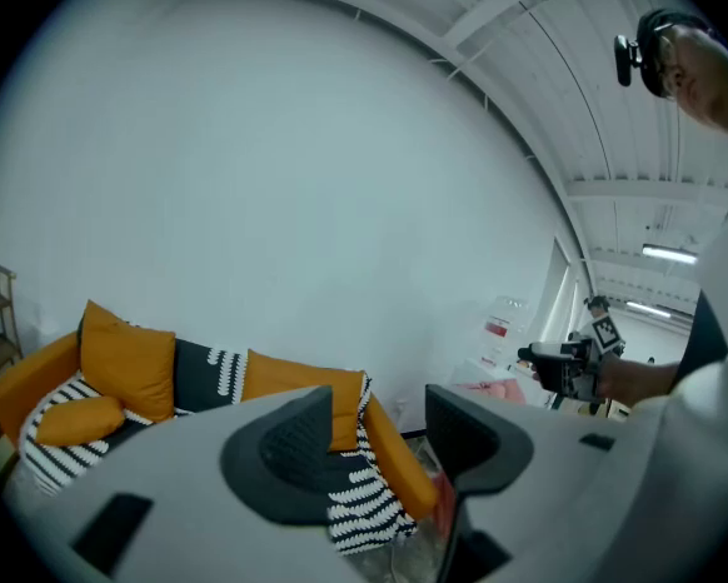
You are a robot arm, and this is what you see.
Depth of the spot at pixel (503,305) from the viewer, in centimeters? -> 104.0
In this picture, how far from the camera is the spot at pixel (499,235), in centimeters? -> 118.4
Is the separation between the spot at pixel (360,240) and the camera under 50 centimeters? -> No.
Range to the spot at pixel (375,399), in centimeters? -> 94.7
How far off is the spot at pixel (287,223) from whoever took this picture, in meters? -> 0.731
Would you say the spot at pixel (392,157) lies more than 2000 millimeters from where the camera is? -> No.
